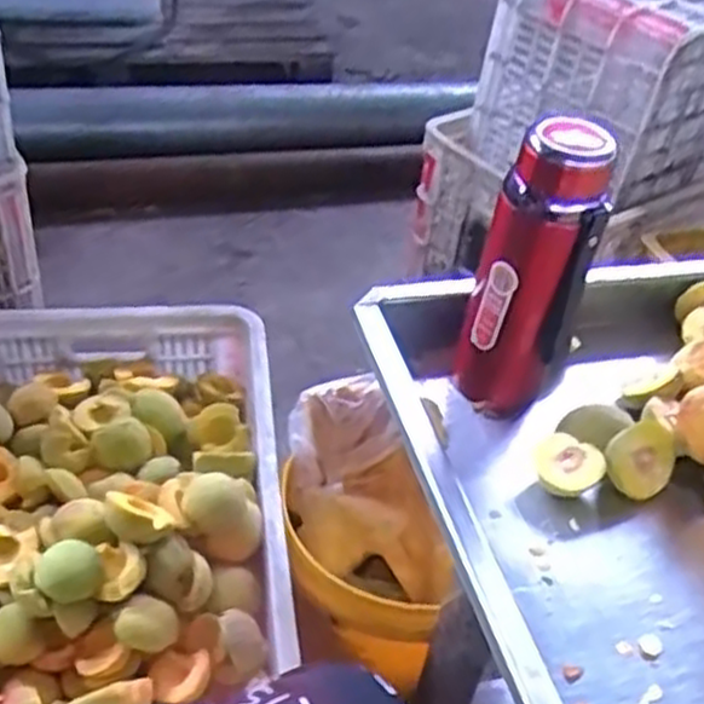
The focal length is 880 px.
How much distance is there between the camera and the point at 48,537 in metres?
0.733

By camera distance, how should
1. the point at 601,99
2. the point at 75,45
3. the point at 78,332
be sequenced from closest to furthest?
the point at 78,332 → the point at 601,99 → the point at 75,45

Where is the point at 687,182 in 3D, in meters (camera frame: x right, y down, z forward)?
(0.473, -0.237, 1.306)

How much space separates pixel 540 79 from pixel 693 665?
855 mm

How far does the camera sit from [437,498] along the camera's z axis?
59.4 centimetres

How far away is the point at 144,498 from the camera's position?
76.8 centimetres

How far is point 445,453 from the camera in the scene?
691 millimetres

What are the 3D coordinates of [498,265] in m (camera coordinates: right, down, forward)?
(0.107, -0.062, 0.662)

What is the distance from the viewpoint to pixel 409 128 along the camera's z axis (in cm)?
166.9

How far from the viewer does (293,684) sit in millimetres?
454

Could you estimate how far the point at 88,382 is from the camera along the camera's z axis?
0.952 meters

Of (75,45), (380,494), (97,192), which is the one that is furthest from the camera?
(75,45)

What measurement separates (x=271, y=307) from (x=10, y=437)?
64.9 centimetres

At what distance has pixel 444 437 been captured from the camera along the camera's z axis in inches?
27.90

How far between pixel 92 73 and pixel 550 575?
1.527m

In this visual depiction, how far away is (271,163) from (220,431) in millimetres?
899

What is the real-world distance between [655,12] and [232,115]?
77.7 centimetres

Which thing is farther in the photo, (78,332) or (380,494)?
(78,332)

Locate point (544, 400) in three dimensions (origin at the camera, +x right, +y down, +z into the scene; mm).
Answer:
(168, 44, 778)

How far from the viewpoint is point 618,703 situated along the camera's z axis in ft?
1.811

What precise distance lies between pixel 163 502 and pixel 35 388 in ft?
0.843

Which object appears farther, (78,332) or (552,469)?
(78,332)

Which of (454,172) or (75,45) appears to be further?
(75,45)
